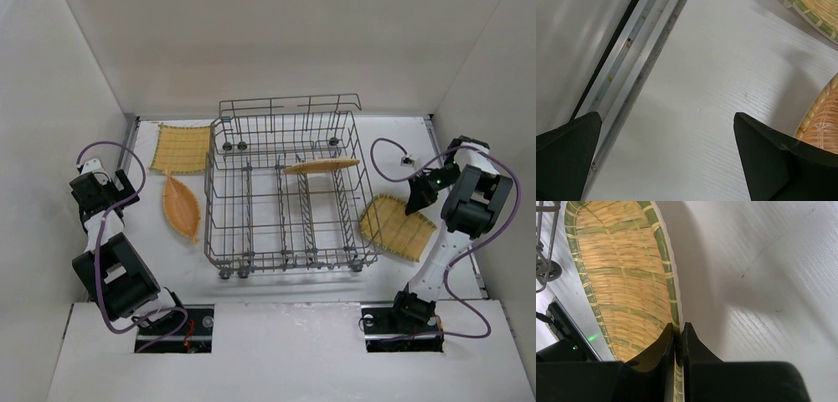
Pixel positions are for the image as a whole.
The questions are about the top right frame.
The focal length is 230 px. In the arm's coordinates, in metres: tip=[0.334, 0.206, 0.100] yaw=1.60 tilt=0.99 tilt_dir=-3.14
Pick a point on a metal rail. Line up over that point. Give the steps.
Metal rail: pixel (642, 60)
Spot straight below the gripper: (669, 116)
Gap right in the image ~ -0.029 m
Gap up in the image ~ 0.064 m
Image right, in the arm's axes = (cos(yaw), sin(yaw)) = (cos(1.60), sin(1.60)) = (-0.029, 1.000)
Image up, in the arm's axes = (-sin(yaw), cos(yaw)) = (-1.000, -0.029)
Move = gap right * image right + gap up * image up = -0.029 * (-0.029, 1.000) + 0.064 * (-1.000, -0.029) = (-0.063, -0.031) m
New position = tip + move = (0.334, 0.206) + (-0.063, -0.031) = (0.271, 0.175) m
Distance to move = sqrt((-0.063)**2 + (-0.031)**2) = 0.070 m
Lined up before the move (within 0.02 m)? 0.070 >= 0.02, so no
